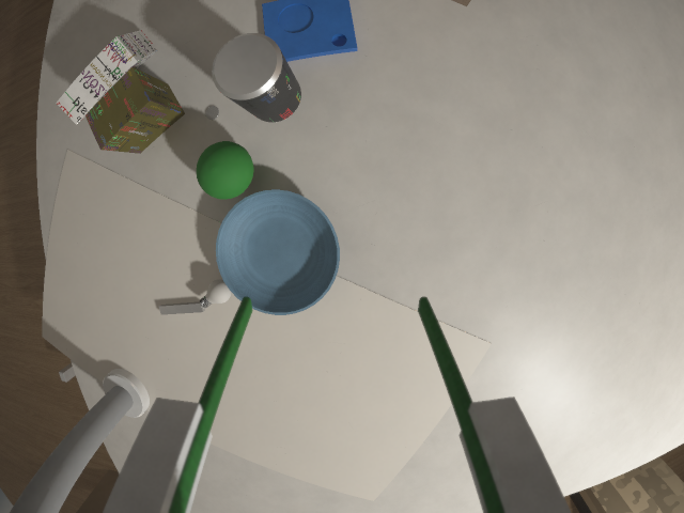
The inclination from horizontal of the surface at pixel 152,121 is 90°.
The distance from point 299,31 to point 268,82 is 0.155 m.
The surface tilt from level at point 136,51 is 89°.
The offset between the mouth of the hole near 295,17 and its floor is 0.003 m.
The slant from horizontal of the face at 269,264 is 0°.
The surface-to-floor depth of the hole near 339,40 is 0.008 m.
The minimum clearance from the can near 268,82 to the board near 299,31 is 0.011 m.
